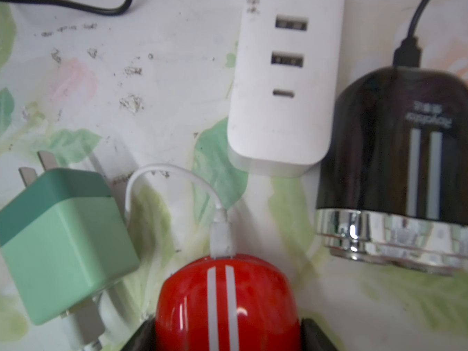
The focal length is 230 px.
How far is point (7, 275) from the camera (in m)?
0.12
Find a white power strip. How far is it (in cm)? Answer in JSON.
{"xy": [287, 123], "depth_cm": 9.1}
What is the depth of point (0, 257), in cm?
11.7
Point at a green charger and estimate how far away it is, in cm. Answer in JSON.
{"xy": [64, 245], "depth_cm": 9.1}
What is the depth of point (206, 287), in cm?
7.8
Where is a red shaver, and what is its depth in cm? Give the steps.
Position in the image: (226, 291)
Edges: (155, 325), (299, 325)
Apparent size = 299 - 155 = 144 px
Physical size ≈ 5.1 cm
Depth = focal length * physical size / apparent size = 230 * 5.1 / 144 = 8.1 cm
